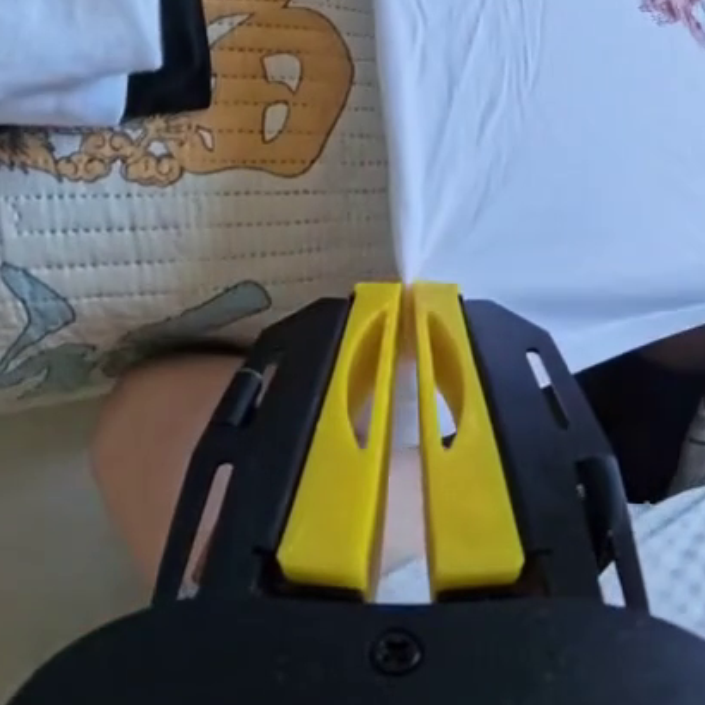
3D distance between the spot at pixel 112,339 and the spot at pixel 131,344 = 1.2 centimeters
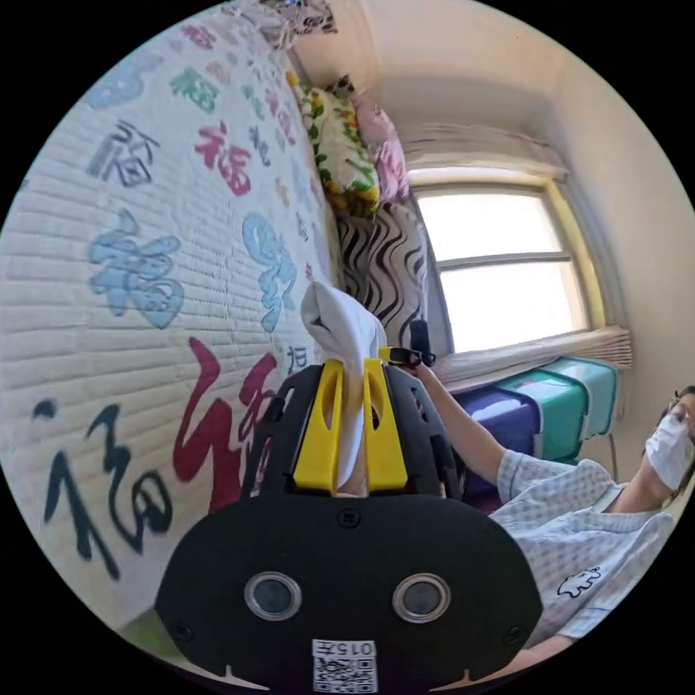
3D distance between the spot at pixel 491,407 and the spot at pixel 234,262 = 115.2 centimeters
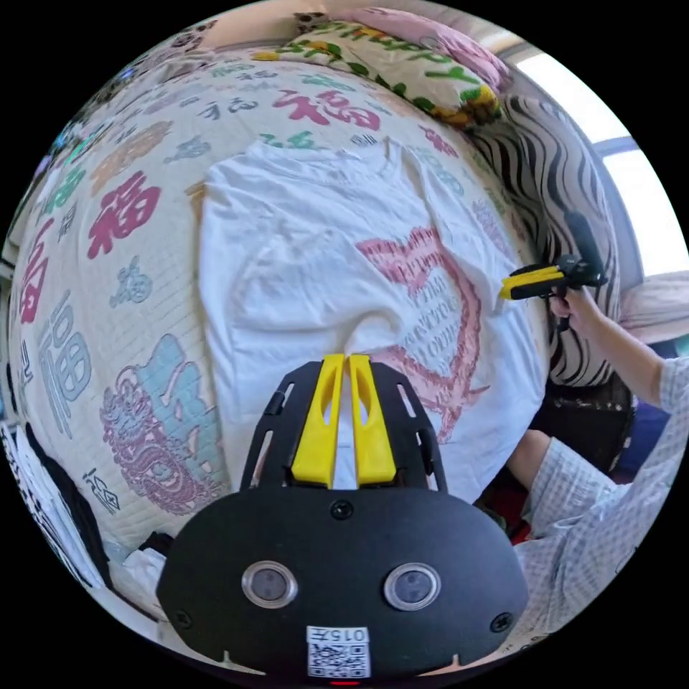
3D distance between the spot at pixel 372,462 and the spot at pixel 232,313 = 19.8 centimeters
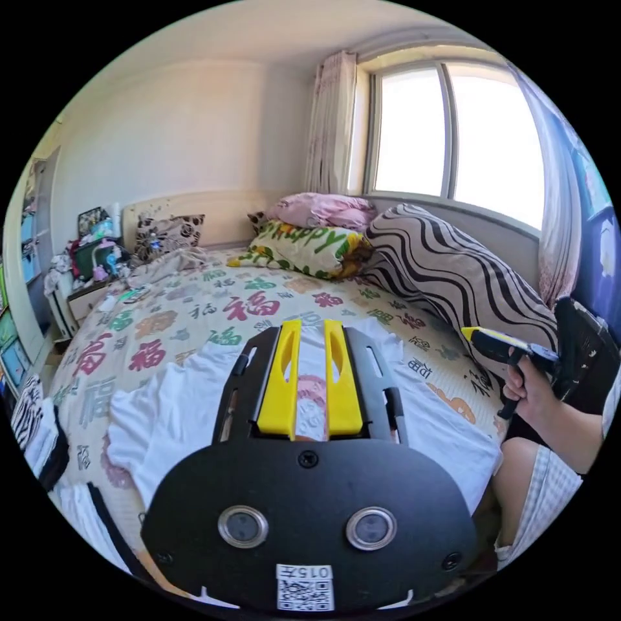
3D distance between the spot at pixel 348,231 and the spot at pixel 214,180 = 173.4 centimeters
